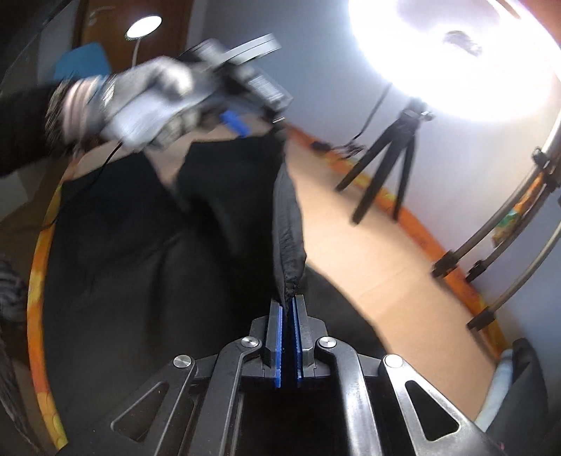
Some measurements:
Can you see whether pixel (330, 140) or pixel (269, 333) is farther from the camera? I think pixel (330, 140).
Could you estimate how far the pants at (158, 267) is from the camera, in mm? Roughly 181 millimeters from the viewpoint.
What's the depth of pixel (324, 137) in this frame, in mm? It's about 460 millimeters away.
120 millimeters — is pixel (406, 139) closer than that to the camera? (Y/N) N
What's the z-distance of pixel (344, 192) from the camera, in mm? The camera is 346 millimeters from pixel (344, 192).
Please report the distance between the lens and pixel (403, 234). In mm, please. 312 millimeters or so.
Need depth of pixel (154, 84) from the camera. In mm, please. The depth is 126 millimeters.
